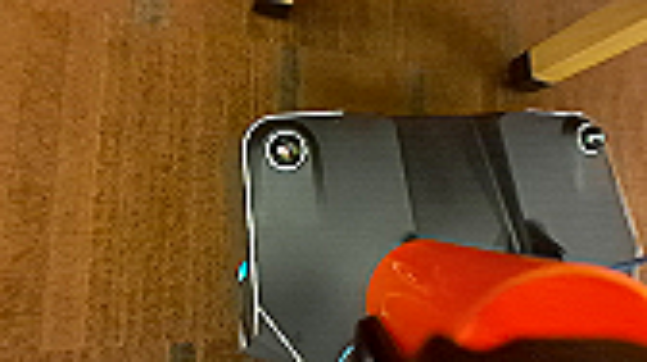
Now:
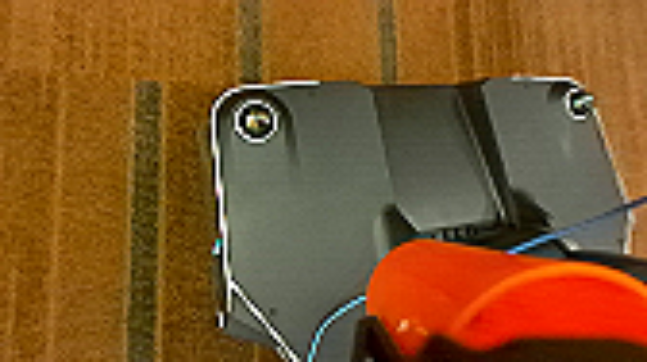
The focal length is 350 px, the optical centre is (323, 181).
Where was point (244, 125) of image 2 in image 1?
[274, 154]
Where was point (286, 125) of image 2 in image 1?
[314, 153]
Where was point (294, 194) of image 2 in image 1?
[320, 221]
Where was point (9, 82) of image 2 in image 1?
[39, 97]
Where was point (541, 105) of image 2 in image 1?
[554, 140]
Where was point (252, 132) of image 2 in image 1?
[281, 160]
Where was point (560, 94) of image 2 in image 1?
[572, 128]
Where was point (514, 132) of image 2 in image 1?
[528, 165]
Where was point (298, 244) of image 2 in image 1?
[322, 270]
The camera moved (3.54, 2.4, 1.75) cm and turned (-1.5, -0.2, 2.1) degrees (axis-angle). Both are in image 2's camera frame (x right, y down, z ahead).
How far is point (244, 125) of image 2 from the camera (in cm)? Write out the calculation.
In image 1: (274, 154)
Lens distortion: small
Corrected for the turn = (274, 154) rotated by (1.5, 0.2, -2.1) degrees = (274, 147)
Disparity in x = 274 - 244 = 30 px
Pixels from centre = 274 - 323 = -49 px
Depth = (focal length * move right - pixels from centre * move ahead) / disparity = (350 * 3.54 - (-49) * 1.75) / 30 = (1239 - (-85.75)) / 30 = 1324.75 / 30 = 44.2 cm
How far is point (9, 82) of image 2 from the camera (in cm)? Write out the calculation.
In image 1: (39, 97)
Lens distortion: small
Corrected for the turn = (39, 97) rotated by (1.5, 0.2, -2.1) degrees = (36, 98)
Disparity in x = 36 - 9 = 27 px
Pixels from centre = 36 - 323 = -287 px
Depth = (focal length * move right - pixels from centre * move ahead) / disparity = (350 * 3.54 - (-287) * 1.75) / 27 = (1239 - (-502.25)) / 27 = 1741.25 / 27 = 64.5 cm
